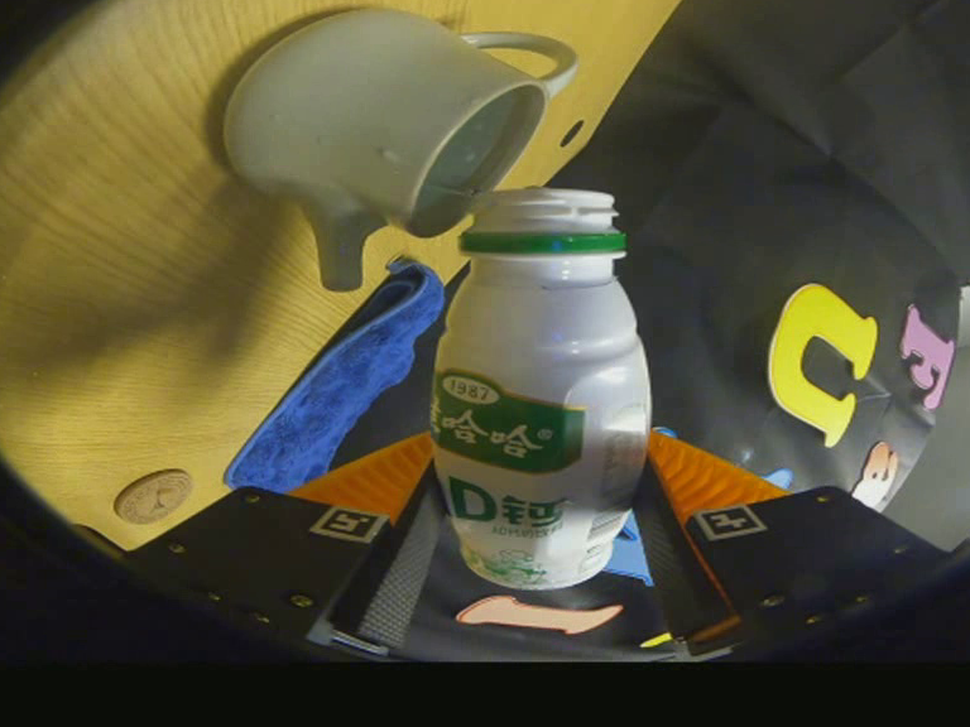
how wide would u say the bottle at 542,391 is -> I'd estimate 5.2 cm.
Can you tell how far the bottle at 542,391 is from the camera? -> Approximately 8.6 cm.
